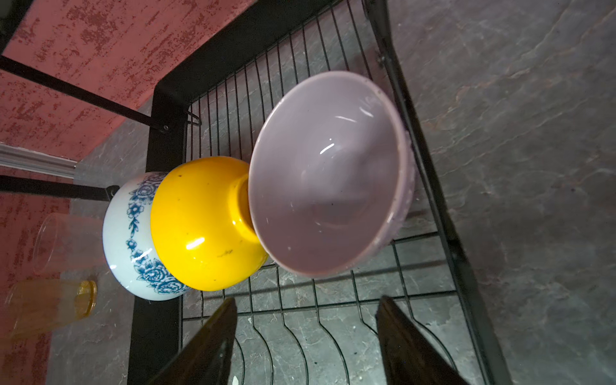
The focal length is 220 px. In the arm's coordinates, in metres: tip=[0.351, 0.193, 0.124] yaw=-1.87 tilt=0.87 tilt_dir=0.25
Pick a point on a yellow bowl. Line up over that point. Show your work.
Yellow bowl: at (210, 252)
Spot straight below the gripper: (369, 277)
Gap right in the picture ≈ -0.079 m
Gap up in the picture ≈ 0.022 m
Picture right, in the arm's axes = (cos(yaw), sin(yaw)) = (cos(-1.87), sin(-1.87)) = (-0.295, -0.956)
Picture up, in the arm's axes = (-sin(yaw), cos(yaw)) = (0.956, -0.295)
Move = gap right · picture right + gap up · picture up = -0.079 · (-0.295, -0.956) + 0.022 · (0.956, -0.295) = (0.044, 0.069) m
New position = tip + move = (0.351, 0.193) + (0.044, 0.069) = (0.395, 0.262) m
Distance to move = √(0.044² + 0.069²) = 0.082 m
Lined up already (within 0.02 m)? 0.082 ≥ 0.02, so no
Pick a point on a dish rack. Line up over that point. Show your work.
Dish rack: at (306, 334)
Spot straight below the gripper: (369, 277)
Gap right in the picture ≈ -0.062 m
Gap up in the picture ≈ -0.050 m
Picture right, in the arm's axes = (cos(yaw), sin(yaw)) = (cos(-1.87), sin(-1.87)) = (-0.295, -0.956)
Picture up, in the arm's axes = (-sin(yaw), cos(yaw)) = (0.956, -0.295)
Move = gap right · picture right + gap up · picture up = -0.062 · (-0.295, -0.956) + (-0.050) · (0.956, -0.295) = (-0.030, 0.074) m
New position = tip + move = (0.351, 0.193) + (-0.030, 0.074) = (0.321, 0.267) m
Distance to move = √((-0.030)² + 0.074²) = 0.080 m
Lined up already (within 0.02 m)? 0.080 ≥ 0.02, so no
